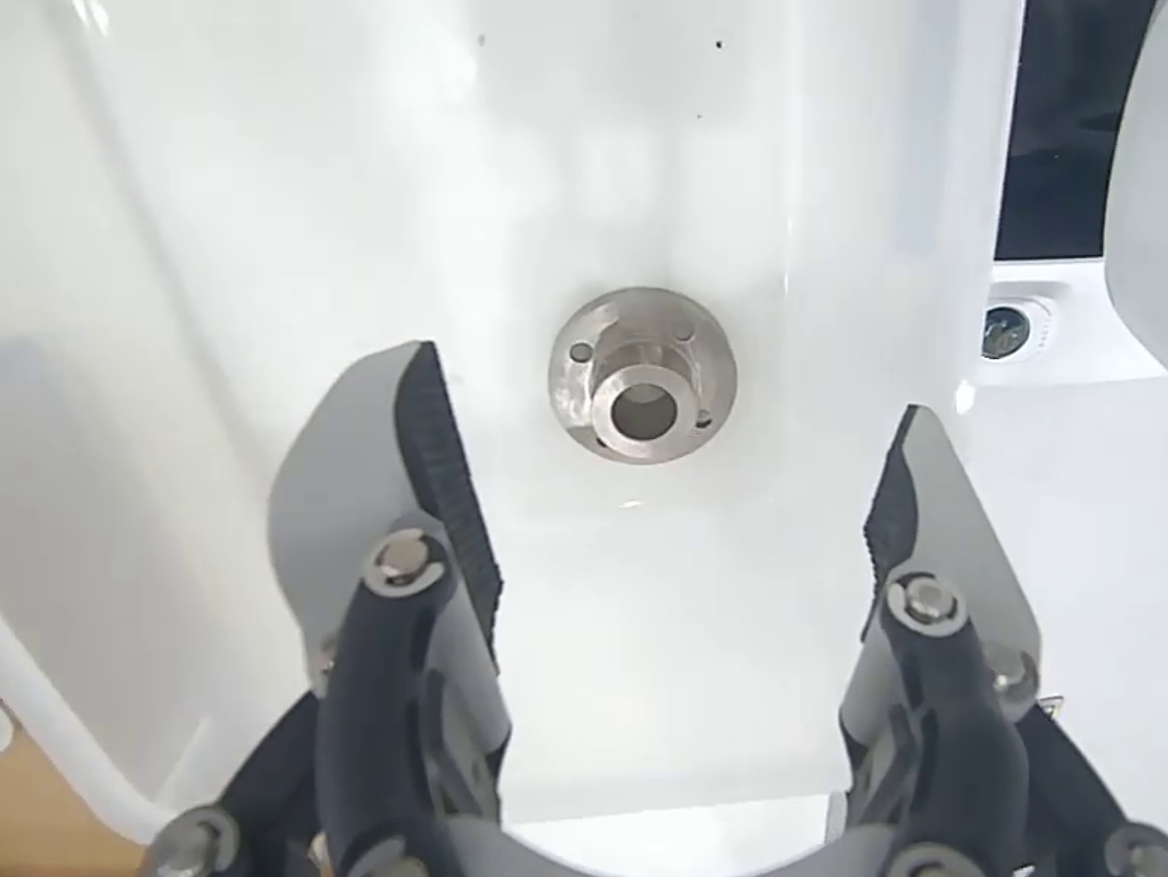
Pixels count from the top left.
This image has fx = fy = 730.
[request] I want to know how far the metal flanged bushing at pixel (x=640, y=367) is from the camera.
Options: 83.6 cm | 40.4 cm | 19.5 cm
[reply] 19.5 cm
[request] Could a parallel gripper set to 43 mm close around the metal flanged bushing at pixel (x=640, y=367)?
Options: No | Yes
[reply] No
